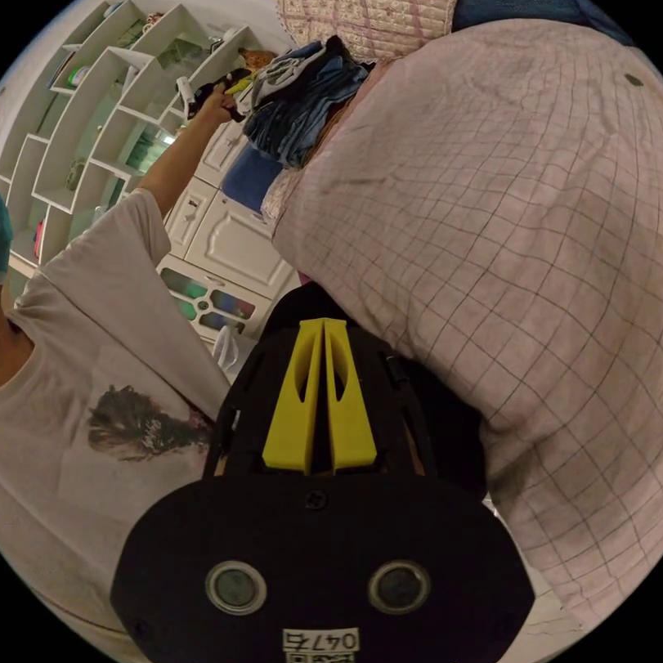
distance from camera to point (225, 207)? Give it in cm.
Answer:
134.9 centimetres
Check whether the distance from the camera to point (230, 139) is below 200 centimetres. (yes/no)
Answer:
Yes
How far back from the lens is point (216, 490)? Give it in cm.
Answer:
4.6 centimetres
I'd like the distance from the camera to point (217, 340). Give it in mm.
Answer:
1802 millimetres
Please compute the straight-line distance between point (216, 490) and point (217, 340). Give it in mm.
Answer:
1986 millimetres
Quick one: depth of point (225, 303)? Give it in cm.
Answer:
177.7 centimetres
